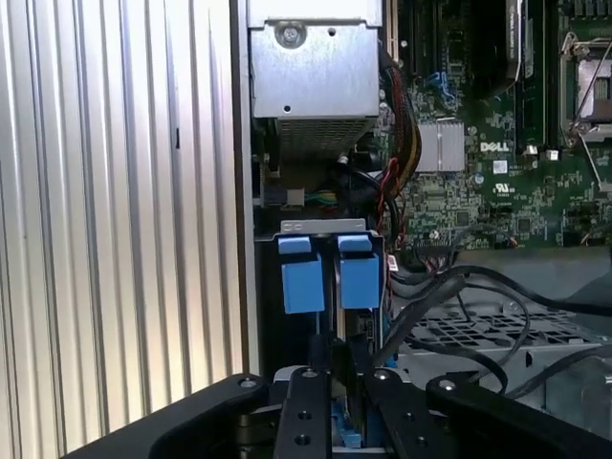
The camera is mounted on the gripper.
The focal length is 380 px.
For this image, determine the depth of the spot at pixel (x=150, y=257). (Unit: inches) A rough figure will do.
14 inches
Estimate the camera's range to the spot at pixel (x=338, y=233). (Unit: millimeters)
197 millimeters
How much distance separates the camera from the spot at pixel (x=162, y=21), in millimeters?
337 millimeters
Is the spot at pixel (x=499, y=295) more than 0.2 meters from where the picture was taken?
yes
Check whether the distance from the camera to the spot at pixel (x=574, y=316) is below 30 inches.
yes
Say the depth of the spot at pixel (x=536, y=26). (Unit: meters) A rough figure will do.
0.32 meters
